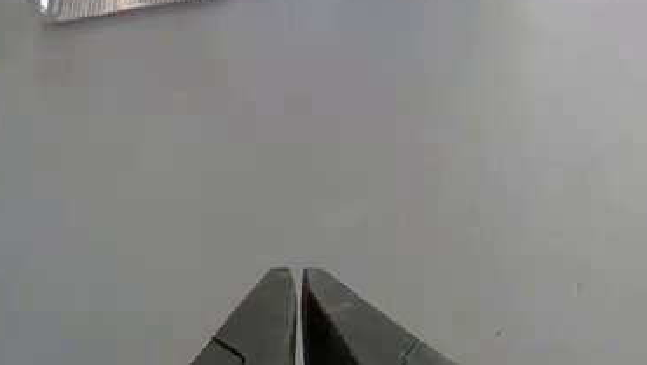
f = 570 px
How much distance separates the camera from point (211, 138)? Reply in plain English. Point (211, 138) lies at roughly 290 millimeters from the camera.
How far into the scene is point (553, 70), counting from the camera? Reply in plain English. In camera coordinates, point (553, 70) has a depth of 326 millimeters.
please estimate depth for point (117, 177)
Reply in plain English. Point (117, 177) is at a depth of 272 millimeters.
Which is the far one, point (438, 301) or point (58, 180)? Reply in plain English. Of point (438, 301) and point (58, 180), the one sitting further away is point (58, 180).
Point (358, 215) is how far from the camera? Reply in plain English. From the lens, point (358, 215) is about 257 millimeters away.
I need the actual distance from point (358, 215) to point (58, 180), not the on-screen one. Reply in plain English. Measured point to point, point (358, 215) and point (58, 180) are 149 millimeters apart.
